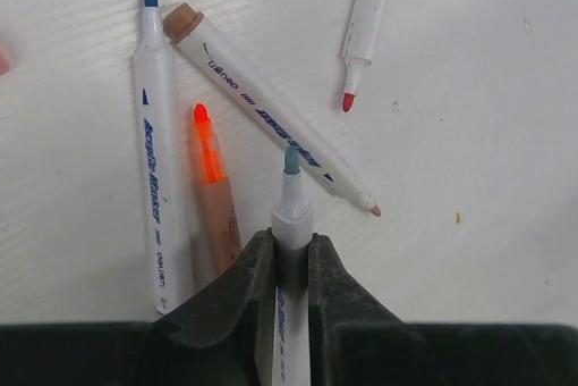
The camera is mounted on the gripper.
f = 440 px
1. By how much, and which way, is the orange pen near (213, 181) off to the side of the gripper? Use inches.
Left 1in.
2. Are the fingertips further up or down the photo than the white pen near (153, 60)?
Down.
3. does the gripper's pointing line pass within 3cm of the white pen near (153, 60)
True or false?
False.
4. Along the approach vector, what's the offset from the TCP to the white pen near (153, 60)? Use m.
0.04m.
